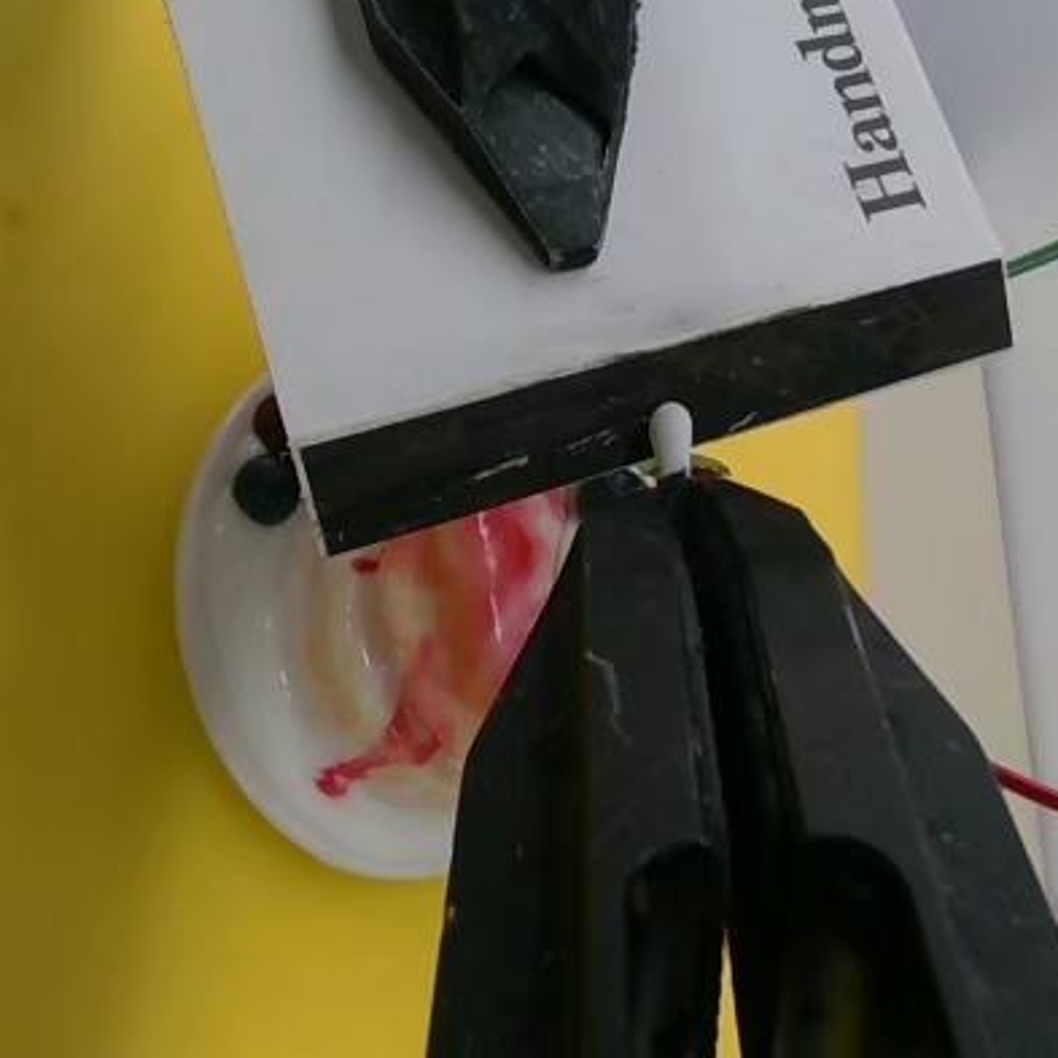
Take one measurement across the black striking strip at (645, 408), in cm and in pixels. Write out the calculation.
Physical span ~ 8.4 cm
Edges: (313, 503), (1004, 306)
Span in the image = sqrt((1004 - 313)**2 + (503 - 306)**2) = 719 px
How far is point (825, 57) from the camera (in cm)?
13.0
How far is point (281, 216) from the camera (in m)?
0.107
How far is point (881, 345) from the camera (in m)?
0.122
